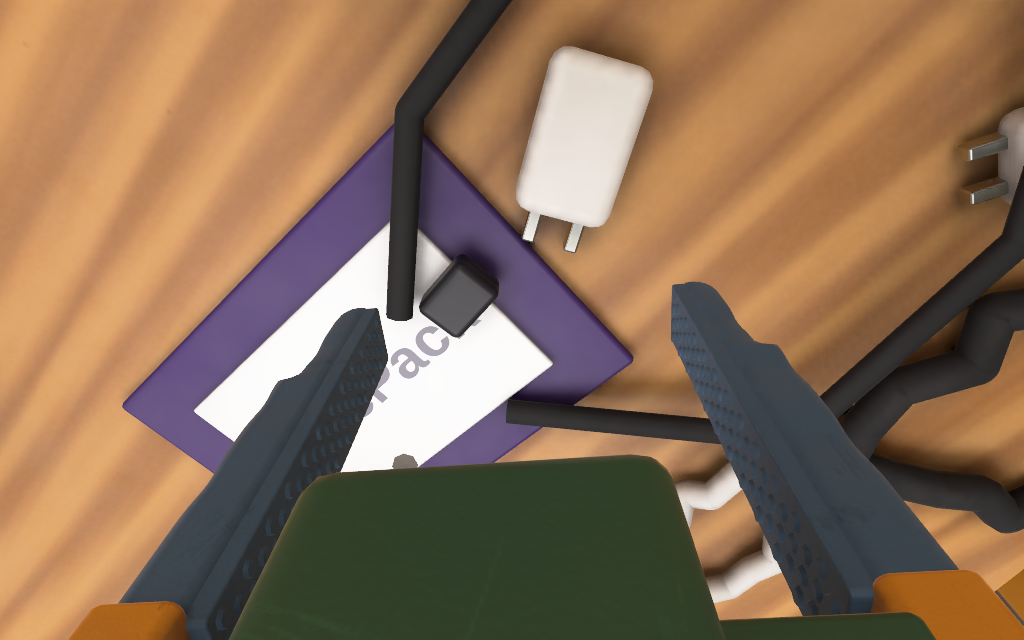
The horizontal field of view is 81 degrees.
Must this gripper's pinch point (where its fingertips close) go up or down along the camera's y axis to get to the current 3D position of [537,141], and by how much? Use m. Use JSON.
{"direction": "up", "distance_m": 0.059}

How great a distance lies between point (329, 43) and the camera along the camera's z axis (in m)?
0.198

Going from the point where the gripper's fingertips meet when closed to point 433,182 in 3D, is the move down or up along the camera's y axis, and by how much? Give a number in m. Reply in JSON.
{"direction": "up", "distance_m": 0.050}

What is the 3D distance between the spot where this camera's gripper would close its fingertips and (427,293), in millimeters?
64

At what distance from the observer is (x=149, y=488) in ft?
0.930

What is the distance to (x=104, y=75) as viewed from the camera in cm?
20.4

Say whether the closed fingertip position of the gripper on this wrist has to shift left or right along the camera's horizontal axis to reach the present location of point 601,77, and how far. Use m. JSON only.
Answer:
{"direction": "right", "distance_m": 0.024}

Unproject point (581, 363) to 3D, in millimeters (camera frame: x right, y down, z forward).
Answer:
(28, 18, 244)

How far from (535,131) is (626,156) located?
31 mm

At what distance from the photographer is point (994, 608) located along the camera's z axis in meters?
0.067

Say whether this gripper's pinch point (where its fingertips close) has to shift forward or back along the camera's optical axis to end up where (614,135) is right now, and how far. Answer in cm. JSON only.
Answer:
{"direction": "forward", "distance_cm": 2.3}

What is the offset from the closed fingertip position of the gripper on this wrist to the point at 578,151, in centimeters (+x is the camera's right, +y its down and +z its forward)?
(1.8, -5.5, 2.6)

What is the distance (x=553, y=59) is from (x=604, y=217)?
0.174ft

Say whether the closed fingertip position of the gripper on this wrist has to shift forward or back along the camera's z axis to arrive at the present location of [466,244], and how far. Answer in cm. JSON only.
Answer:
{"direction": "forward", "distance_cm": 5.4}

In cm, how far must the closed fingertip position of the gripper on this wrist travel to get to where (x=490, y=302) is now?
5.1

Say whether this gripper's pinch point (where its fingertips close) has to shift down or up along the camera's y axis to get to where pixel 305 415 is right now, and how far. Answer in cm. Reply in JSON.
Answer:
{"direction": "down", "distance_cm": 1.8}

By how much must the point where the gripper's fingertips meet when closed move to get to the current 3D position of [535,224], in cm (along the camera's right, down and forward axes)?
(0.5, -3.5, 4.6)

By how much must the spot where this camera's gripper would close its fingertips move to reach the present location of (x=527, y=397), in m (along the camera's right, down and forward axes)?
(0.003, 0.032, 0.083)

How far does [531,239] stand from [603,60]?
0.210 ft

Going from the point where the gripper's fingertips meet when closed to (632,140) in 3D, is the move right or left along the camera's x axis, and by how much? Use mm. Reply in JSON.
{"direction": "right", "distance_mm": 35}
